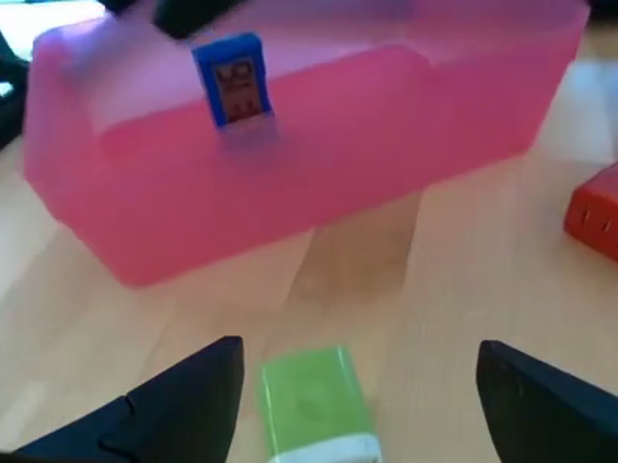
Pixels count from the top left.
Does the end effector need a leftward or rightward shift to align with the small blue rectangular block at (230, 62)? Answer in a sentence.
The side of the gripper that the small blue rectangular block at (230, 62) is on is the left.
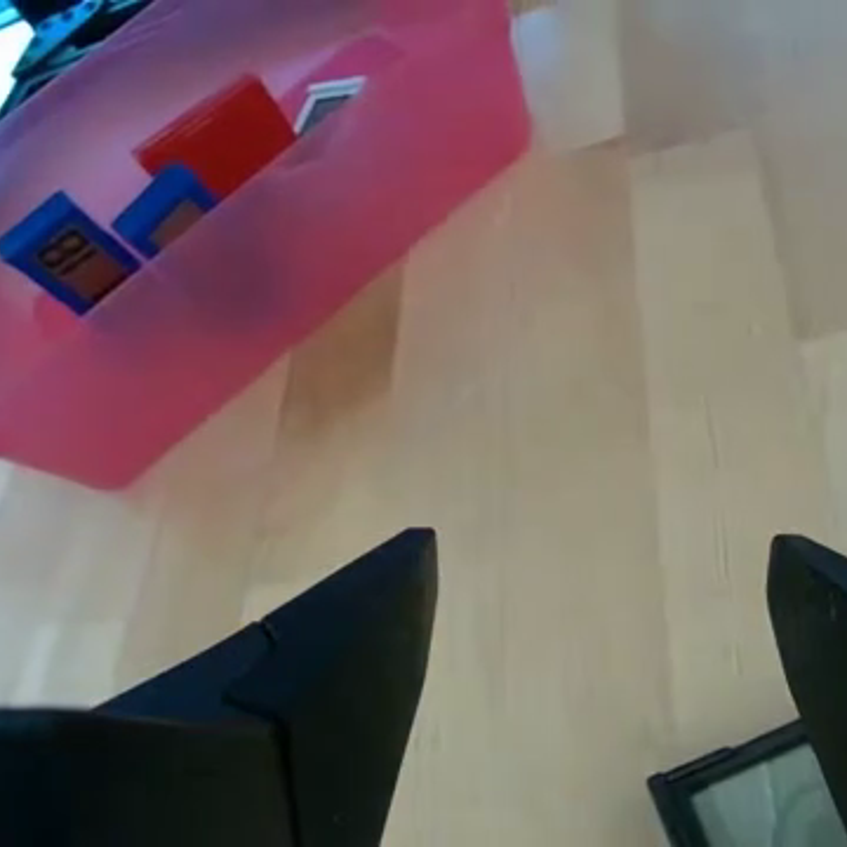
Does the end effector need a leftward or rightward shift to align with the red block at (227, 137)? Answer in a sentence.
The side of the gripper that the red block at (227, 137) is on is the left.
